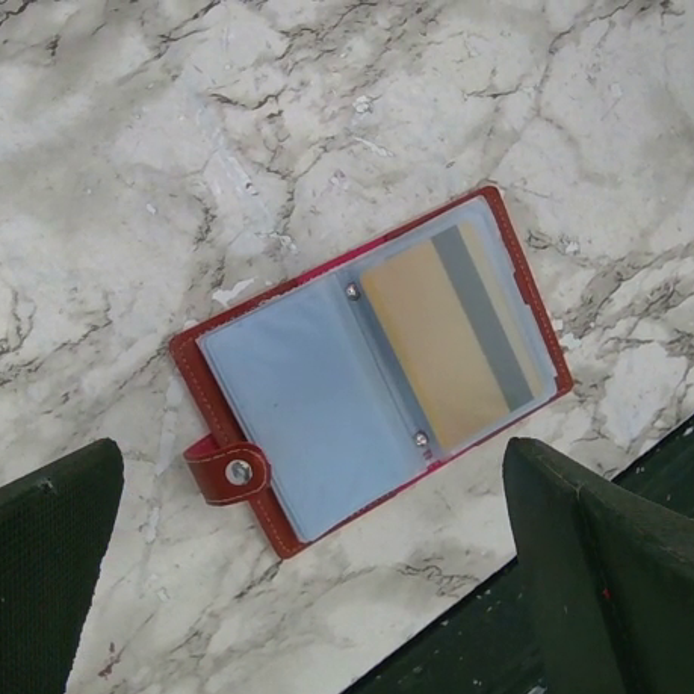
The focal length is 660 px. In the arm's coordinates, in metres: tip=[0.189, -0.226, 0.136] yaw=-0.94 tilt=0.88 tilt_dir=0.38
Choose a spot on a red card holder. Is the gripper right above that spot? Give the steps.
Red card holder: pixel (229, 464)
Where the gripper would land: (242, 409)
Error right in the picture: about -0.008 m
Error up in the picture: about -0.018 m
Picture right, in the arm's axes = (cos(yaw), sin(yaw)) = (cos(-0.94), sin(-0.94)) = (0.590, -0.808)
Picture up, in the arm's axes = (-sin(yaw), cos(yaw)) = (0.808, 0.590)
Move = error right * picture right + error up * picture up = -0.008 * (0.590, -0.808) + (-0.018) * (0.808, 0.590) = (-0.019, -0.004) m
Goal = tip + move = (0.189, -0.226) + (-0.019, -0.004) = (0.170, -0.230) m
Length of the move = sqrt((-0.019)^2 + (-0.004)^2) = 0.019 m
Lined up (within 0.02 m)? 0.019 < 0.02, so yes
